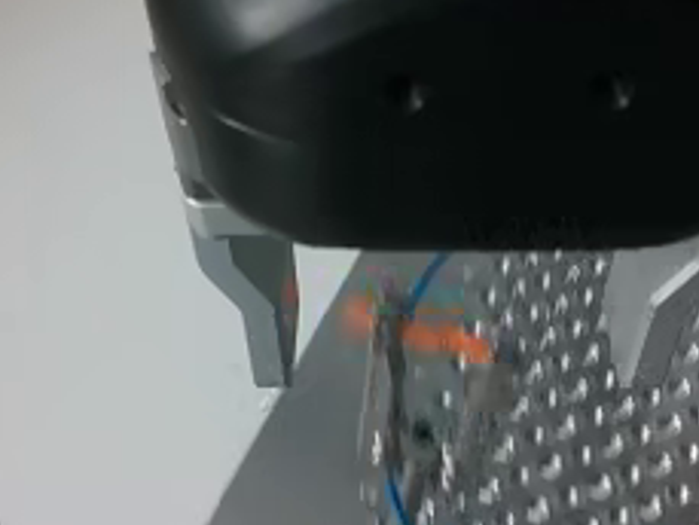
Estimate the camera's range to the clip post at column 398, row 383. Use centimetres. No need to be exact. Digits only.
22
What's the z-distance of the surface at column 129, row 239 from the camera in centimetres? No need to be exact. Digits only.
131
Looking at this photo, is the surface at column 535, row 407 or the surface at column 59, row 62 farther from where the picture was taken?
surface at column 59, row 62
